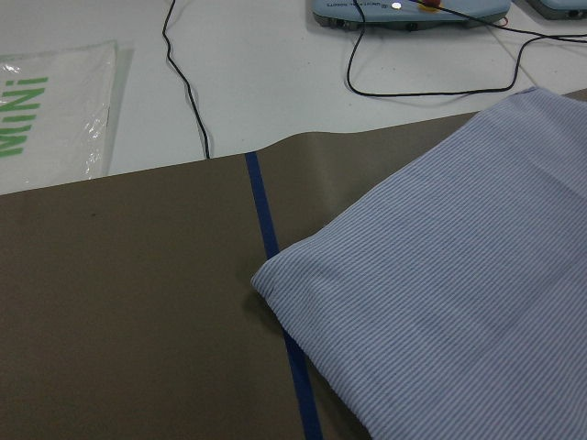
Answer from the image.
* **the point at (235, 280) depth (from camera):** 309 millimeters
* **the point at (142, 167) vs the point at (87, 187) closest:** the point at (87, 187)
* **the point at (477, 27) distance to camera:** 654 millimeters
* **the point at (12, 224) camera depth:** 339 millimeters
